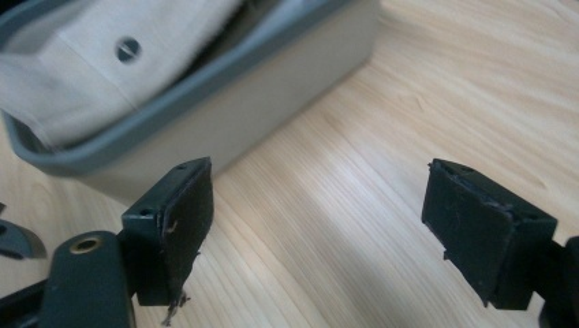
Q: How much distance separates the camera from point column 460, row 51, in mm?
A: 255
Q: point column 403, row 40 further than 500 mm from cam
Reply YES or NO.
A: NO
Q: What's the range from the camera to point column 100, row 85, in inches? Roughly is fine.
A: 6
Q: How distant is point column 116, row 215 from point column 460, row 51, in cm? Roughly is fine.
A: 31
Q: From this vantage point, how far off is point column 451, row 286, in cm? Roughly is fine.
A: 16
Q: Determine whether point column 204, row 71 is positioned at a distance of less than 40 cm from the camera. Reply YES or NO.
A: YES
